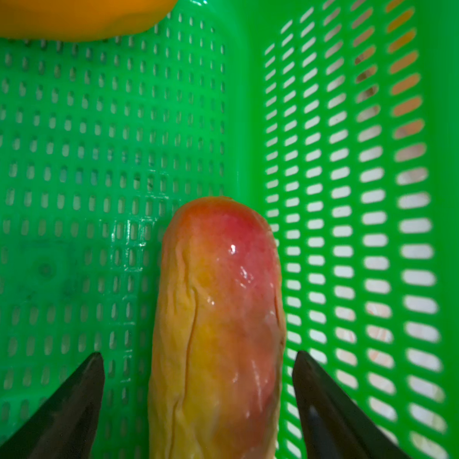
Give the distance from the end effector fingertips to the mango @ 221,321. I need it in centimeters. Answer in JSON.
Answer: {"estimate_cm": 1.9}
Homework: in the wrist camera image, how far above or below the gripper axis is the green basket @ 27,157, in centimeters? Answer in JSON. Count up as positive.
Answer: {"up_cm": 5.9}
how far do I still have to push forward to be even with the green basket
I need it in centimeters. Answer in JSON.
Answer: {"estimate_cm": 5.6}
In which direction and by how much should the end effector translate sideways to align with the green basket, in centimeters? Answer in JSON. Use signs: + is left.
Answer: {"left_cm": 8.0}
